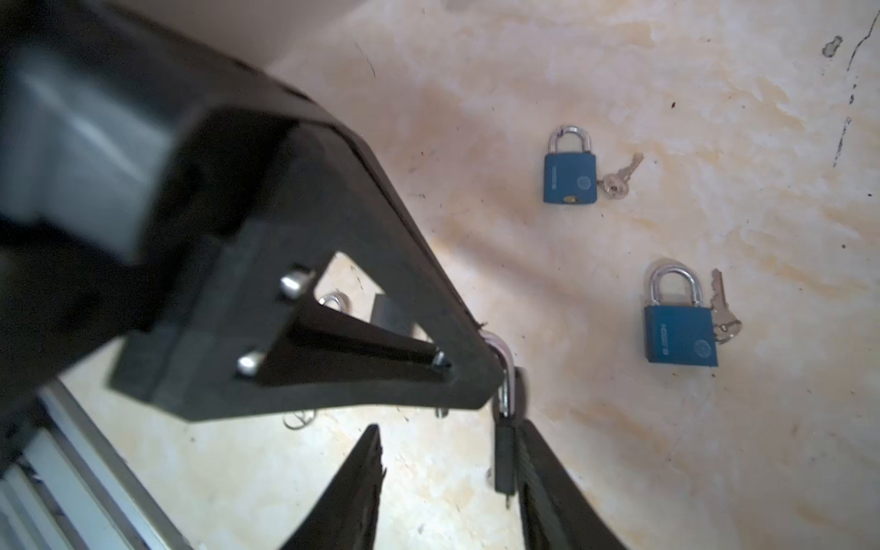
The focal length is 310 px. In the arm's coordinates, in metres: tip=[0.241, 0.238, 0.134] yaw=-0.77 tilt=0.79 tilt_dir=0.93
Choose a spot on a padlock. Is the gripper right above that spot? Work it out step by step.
Padlock: pixel (505, 453)
Where the gripper would land: (464, 407)
Gap right in the picture ~ 0.018 m
Gap up in the picture ~ 0.001 m
Picture right, in the arm's axes = (cos(yaw), sin(yaw)) = (cos(-0.77), sin(-0.77)) = (0.718, -0.696)
Picture up, in the arm's axes = (-sin(yaw), cos(yaw)) = (0.696, 0.718)
Move = gap right * picture right + gap up * picture up = 0.018 * (0.718, -0.696) + 0.001 * (0.696, 0.718) = (0.014, -0.012) m
Target = tip + move = (0.241, 0.238) + (0.014, -0.012) = (0.255, 0.226) m
Distance to move = sqrt(0.014**2 + (-0.012)**2) = 0.018 m
Lined up (within 0.02 m)? 0.018 < 0.02, so yes
